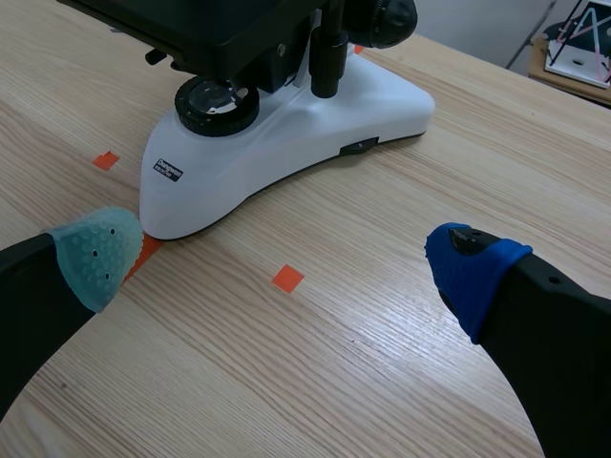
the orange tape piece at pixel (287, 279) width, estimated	1.9 centimeters
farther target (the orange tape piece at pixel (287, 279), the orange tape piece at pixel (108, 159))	The orange tape piece at pixel (108, 159)
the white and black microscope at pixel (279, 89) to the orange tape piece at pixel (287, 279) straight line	15.8 centimeters
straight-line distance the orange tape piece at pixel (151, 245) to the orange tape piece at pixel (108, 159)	11.2 centimeters
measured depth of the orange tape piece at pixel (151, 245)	31.2 centimeters
